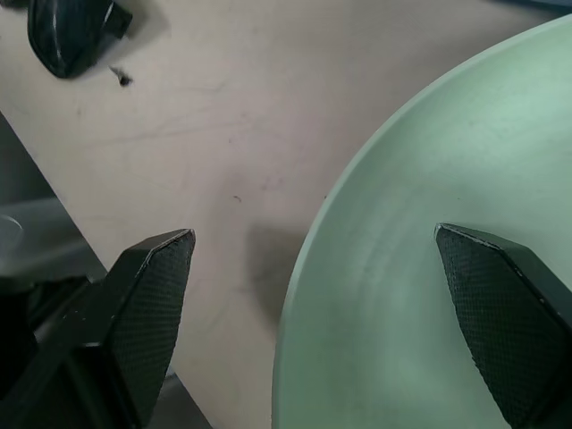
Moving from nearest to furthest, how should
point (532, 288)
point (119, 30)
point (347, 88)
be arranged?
point (532, 288), point (347, 88), point (119, 30)

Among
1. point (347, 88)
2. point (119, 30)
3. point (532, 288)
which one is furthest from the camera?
point (119, 30)

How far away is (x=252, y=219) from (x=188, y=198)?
28mm

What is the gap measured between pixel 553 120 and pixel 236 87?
0.11 m

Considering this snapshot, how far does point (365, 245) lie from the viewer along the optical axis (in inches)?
4.03

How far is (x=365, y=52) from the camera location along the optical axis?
130mm

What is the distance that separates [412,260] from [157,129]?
0.11 m

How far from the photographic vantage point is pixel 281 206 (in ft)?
0.41

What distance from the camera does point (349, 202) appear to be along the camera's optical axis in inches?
3.85

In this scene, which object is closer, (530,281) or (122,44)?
(530,281)

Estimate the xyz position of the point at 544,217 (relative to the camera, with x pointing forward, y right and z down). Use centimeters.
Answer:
(9.7, 7.2, 0.2)

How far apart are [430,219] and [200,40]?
121mm

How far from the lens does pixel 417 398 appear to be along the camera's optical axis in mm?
97

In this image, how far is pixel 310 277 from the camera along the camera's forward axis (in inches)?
3.51

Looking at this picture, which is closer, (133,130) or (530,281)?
(530,281)

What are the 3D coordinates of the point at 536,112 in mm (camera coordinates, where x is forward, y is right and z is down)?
(99, 71, -28)

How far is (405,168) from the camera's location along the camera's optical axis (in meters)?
0.10

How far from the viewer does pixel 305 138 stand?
0.13 meters

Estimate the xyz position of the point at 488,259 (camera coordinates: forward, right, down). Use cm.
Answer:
(7.7, 4.5, 1.0)

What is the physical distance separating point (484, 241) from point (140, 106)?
0.14 metres

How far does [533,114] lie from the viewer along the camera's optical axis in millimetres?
99

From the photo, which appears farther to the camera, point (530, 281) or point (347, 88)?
point (347, 88)

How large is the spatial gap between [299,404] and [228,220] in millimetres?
65
